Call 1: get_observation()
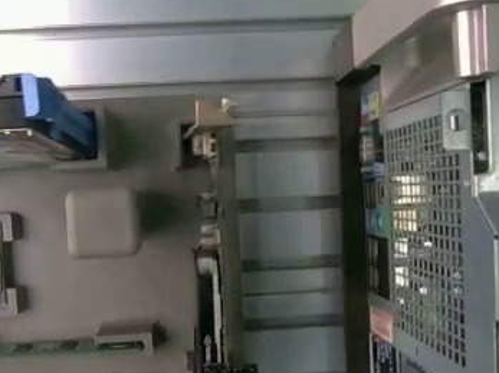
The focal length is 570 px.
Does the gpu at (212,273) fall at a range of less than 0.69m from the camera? Yes
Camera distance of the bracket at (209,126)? 0.259m
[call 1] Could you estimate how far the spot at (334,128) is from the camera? 0.386m
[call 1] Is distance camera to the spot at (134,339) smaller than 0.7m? Yes
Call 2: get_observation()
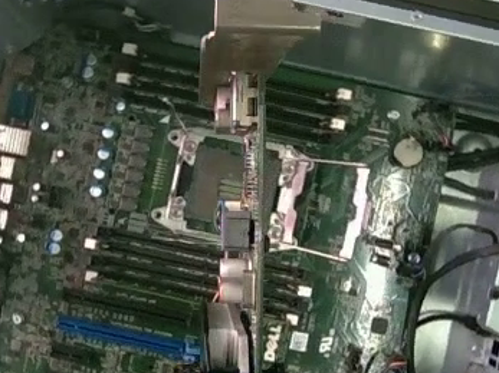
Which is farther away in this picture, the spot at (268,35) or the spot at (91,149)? The spot at (91,149)
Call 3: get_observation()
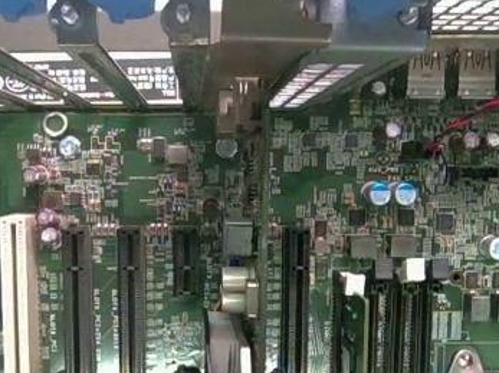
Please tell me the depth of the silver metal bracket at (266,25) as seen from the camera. 0.104m
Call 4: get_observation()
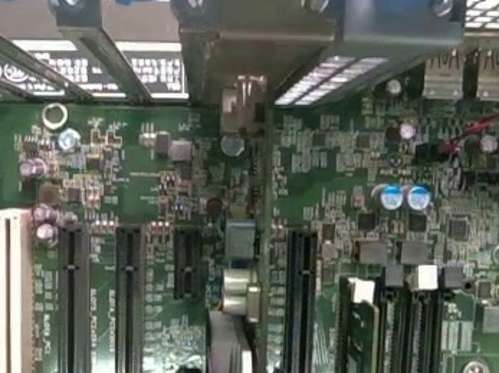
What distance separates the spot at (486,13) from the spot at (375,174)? 0.069m
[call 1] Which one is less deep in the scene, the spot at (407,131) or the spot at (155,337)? The spot at (407,131)
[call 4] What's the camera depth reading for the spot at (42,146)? 0.197m
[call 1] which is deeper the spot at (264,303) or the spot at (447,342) The spot at (264,303)
